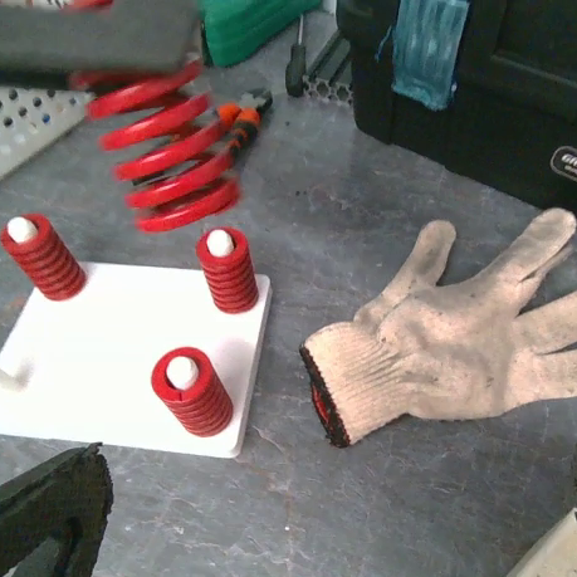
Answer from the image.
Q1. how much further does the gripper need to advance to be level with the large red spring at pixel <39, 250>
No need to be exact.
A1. ~0.20 meters

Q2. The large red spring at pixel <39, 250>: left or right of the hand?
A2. left

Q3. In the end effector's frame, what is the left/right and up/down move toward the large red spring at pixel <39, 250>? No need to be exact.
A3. 0.17 meters to the left, 0.03 meters down

